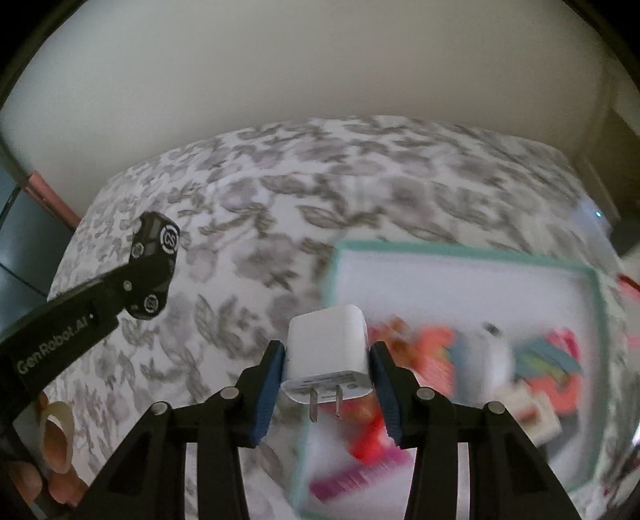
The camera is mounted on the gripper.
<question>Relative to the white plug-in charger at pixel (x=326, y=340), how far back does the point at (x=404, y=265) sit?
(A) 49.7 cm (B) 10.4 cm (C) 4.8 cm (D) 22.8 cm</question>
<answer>(B)</answer>
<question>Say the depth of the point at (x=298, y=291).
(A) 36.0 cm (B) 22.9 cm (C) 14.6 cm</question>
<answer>(B)</answer>
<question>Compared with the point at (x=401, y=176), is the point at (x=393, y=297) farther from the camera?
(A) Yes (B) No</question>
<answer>(B)</answer>
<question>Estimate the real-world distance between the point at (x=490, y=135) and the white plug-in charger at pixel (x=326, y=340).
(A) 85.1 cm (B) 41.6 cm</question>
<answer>(B)</answer>
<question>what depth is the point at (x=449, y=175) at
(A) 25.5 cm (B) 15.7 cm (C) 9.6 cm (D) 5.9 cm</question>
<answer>(A)</answer>
